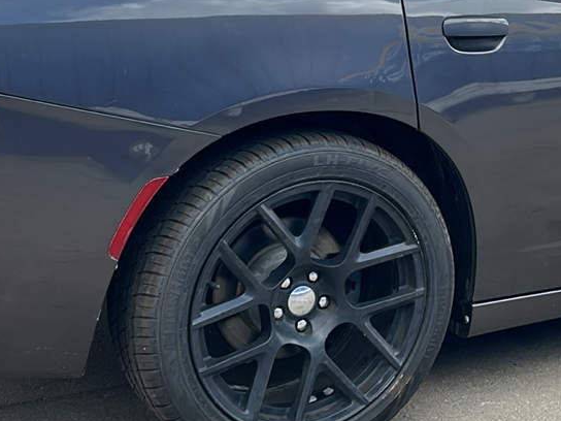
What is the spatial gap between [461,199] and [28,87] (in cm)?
106

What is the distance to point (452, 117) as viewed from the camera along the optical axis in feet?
10.2

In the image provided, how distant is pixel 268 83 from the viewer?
9.47ft

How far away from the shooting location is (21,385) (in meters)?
3.57

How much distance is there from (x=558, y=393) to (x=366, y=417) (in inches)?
25.3

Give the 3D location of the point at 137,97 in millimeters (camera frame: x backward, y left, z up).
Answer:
(-2786, 280, 225)

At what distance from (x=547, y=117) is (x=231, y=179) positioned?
0.81 meters

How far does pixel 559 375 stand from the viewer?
3697mm

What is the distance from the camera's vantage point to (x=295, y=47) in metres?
2.93

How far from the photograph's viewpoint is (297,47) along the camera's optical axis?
9.60 ft

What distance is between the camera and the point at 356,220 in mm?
3089

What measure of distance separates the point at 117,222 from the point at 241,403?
0.53 meters

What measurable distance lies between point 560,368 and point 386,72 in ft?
3.81

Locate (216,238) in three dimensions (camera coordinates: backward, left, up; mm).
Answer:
(-2912, 131, -58)

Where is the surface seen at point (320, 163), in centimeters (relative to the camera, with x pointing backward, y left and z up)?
(-297, -9, 10)

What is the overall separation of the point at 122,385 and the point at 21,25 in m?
1.19

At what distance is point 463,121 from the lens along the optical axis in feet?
10.2

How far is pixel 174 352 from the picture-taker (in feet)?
9.66
